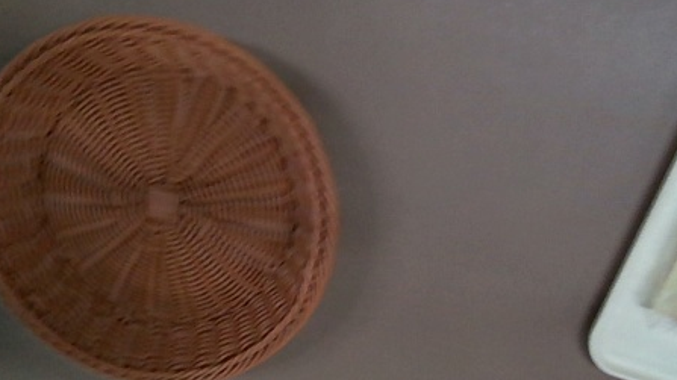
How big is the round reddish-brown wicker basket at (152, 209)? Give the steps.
Actual span ≈ 29.1 cm
Edge pixels: (12, 61), (289, 338)
Span in pixels = √((289 - 12)² + (338 - 61)²) = 392 px
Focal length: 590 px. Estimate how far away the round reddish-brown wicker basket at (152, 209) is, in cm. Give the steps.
Depth = focal length · actual span / span in pixels = 590 · 29.1 / 392 = 43.8 cm
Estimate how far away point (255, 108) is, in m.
0.455
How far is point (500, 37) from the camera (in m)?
0.448
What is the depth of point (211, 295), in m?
0.501
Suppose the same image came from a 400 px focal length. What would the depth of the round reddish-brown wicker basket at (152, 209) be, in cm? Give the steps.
Depth = focal length · actual span / span in pixels = 400 · 29.1 / 392 = 29.7 cm
